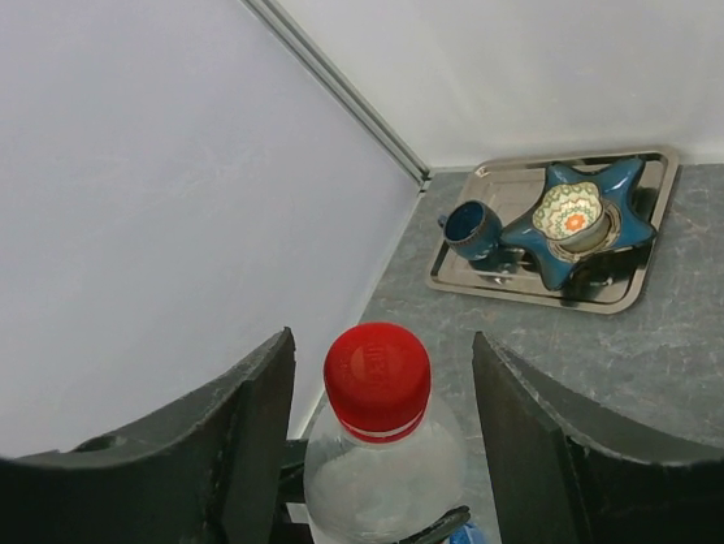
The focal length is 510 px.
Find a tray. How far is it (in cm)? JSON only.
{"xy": [607, 284], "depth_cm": 64.8}
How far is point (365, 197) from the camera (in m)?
0.987
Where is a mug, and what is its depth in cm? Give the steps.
Pixel: (472, 231)
Edge pixels: (457, 206), (488, 256)
Span in the image = √((488 - 457)² + (256 - 206)²) = 59 px
Real span ≈ 9.4 cm
Depth = focal length × real span / span in the image = 510 × 9.4 / 59 = 81.3 cm
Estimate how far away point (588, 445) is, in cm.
7.0
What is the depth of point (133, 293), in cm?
72.4
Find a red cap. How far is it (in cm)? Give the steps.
Pixel: (376, 367)
Edge pixels: (325, 382), (429, 382)
Span in the image = 429 - 325 = 104 px
Real span ≈ 3.0 cm
Depth = focal length × real span / span in the image = 510 × 3.0 / 104 = 14.7 cm
